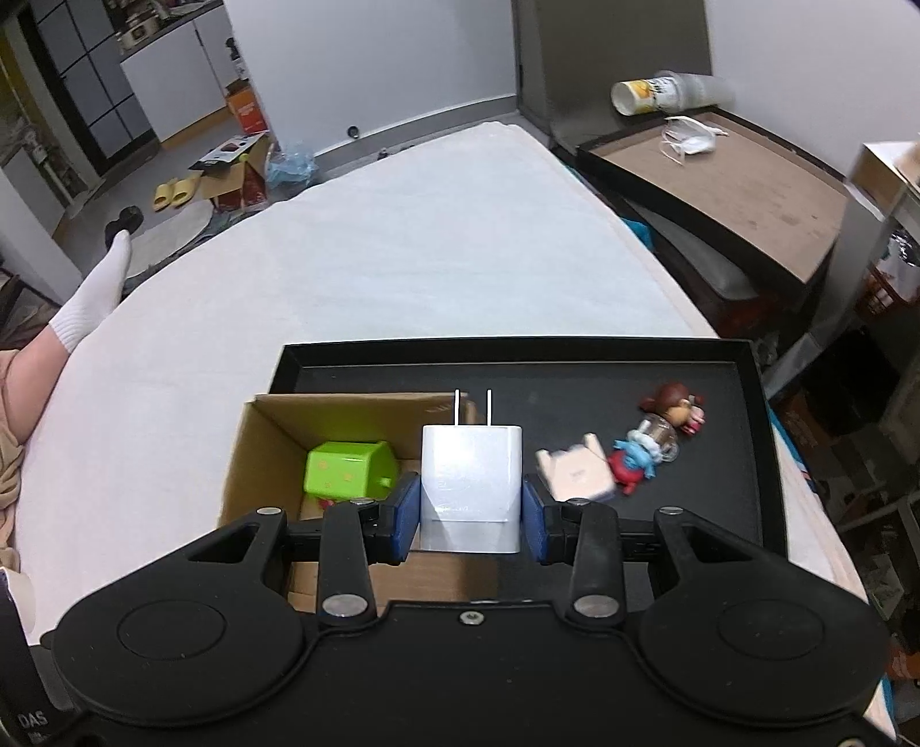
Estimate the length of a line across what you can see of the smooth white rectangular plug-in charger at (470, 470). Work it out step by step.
Physical span ≈ 3.1 cm
Edges: (421, 470), (521, 471)
Span in pixels = √((521 − 421)² + (471 − 470)²) = 100 px
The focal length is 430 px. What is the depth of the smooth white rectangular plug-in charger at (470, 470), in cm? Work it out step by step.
Depth = focal length × physical span ÷ span in pixels = 430 × 3.1 ÷ 100 = 13.3 cm
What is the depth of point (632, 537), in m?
0.085
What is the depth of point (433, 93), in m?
1.329
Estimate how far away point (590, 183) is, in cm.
53.6
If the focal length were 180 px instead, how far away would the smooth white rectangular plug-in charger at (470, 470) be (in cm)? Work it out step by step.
Depth = focal length × physical span ÷ span in pixels = 180 × 3.1 ÷ 100 = 5.6 cm
